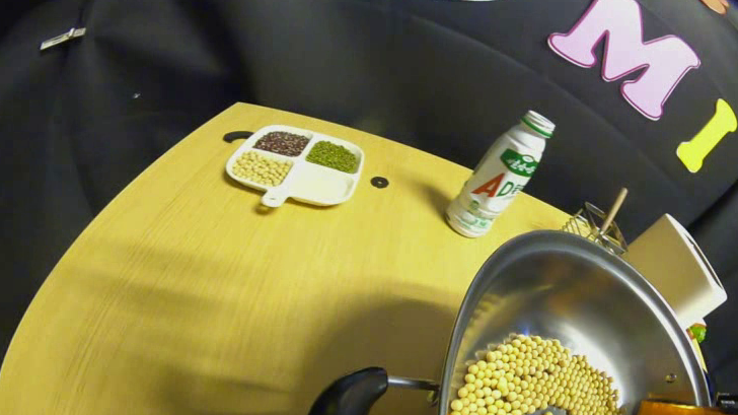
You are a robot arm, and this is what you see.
What's the z-distance of the point at (x=203, y=330) from the camera? 0.20 m from the camera.
I'm trying to tell which is farther from the camera, the point at (x=152, y=288) or the point at (x=347, y=47). It would be the point at (x=347, y=47).
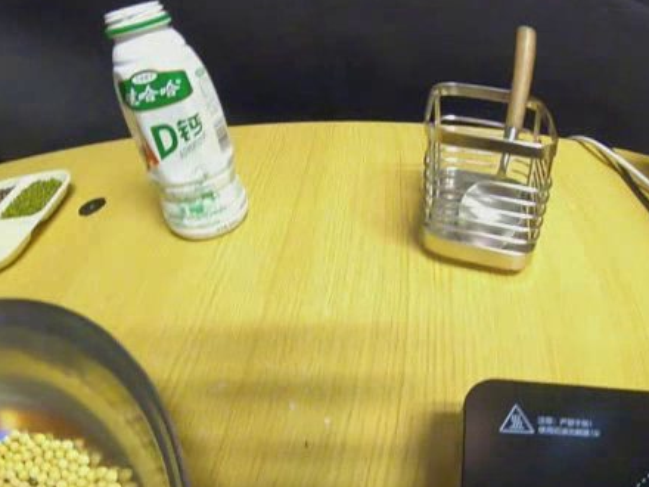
What's the z-distance of the point at (x=241, y=412) from the camera? 0.23 m from the camera.
I'm trying to tell which is farther from the camera, the point at (x=171, y=64) or the point at (x=124, y=225). It would be the point at (x=124, y=225).
